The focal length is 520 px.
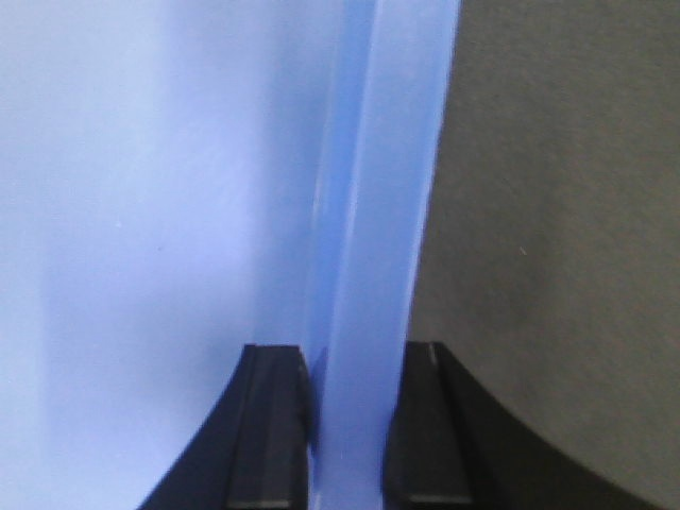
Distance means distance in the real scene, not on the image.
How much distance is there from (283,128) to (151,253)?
0.056 metres

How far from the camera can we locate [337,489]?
92 mm

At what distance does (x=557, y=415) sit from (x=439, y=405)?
0.190 m

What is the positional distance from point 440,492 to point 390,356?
0.080 feet

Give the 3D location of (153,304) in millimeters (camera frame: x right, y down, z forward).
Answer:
(-58, 21, 163)

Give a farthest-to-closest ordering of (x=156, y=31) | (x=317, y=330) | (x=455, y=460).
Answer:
(x=156, y=31) → (x=317, y=330) → (x=455, y=460)

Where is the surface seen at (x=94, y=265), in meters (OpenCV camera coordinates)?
(-0.074, 0.008, 0.160)

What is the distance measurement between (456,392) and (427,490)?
0.020 m

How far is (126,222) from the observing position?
159 millimetres

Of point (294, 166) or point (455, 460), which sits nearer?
point (455, 460)

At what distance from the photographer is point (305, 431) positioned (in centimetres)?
8.7

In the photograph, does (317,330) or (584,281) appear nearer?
(317,330)

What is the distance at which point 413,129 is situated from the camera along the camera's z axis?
8.9 cm

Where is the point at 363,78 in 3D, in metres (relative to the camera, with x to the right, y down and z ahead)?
(0.004, -0.028, 0.092)

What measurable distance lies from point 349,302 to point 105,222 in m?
0.098

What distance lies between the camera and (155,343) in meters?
0.165

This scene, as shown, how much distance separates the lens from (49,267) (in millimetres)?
158

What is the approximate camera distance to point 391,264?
9.3cm

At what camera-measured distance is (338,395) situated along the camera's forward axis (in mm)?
93

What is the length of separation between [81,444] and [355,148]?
0.446 ft

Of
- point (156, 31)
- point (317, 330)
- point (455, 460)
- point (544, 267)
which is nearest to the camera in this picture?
point (455, 460)

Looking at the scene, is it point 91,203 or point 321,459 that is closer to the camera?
point 321,459

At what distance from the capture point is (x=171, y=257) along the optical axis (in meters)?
0.162
